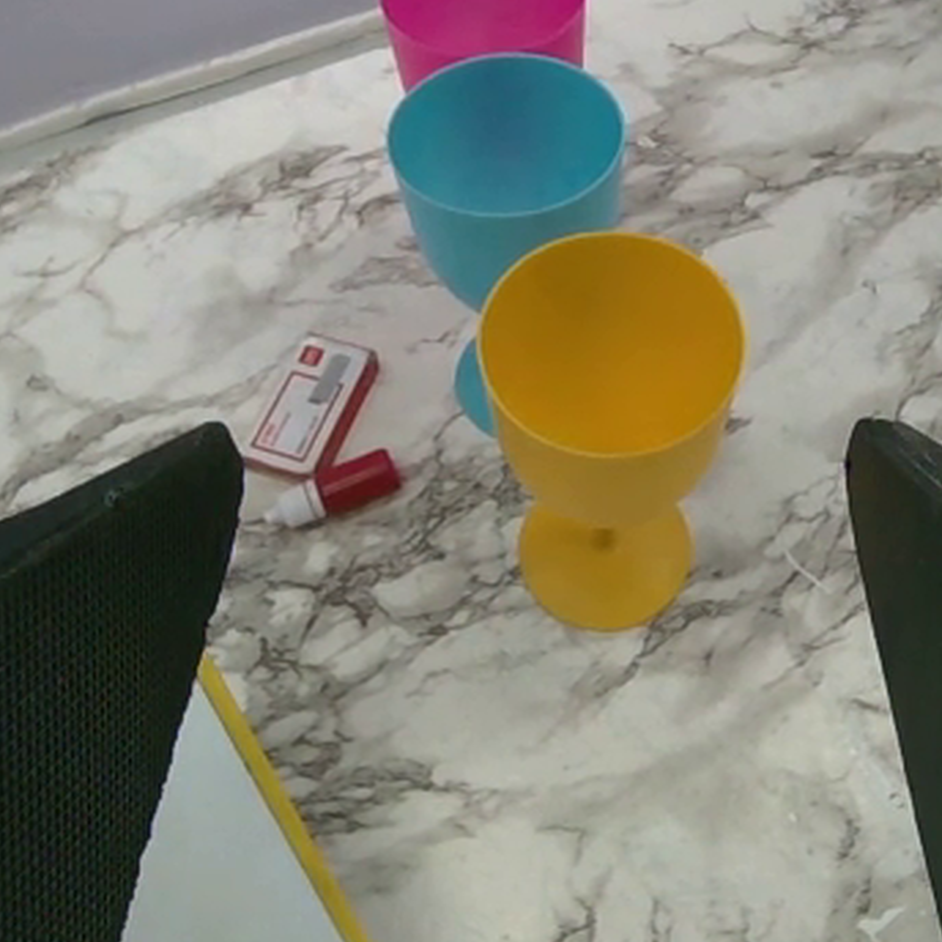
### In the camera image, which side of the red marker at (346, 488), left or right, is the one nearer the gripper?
right

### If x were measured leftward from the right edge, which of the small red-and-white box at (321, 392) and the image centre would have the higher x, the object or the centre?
the object

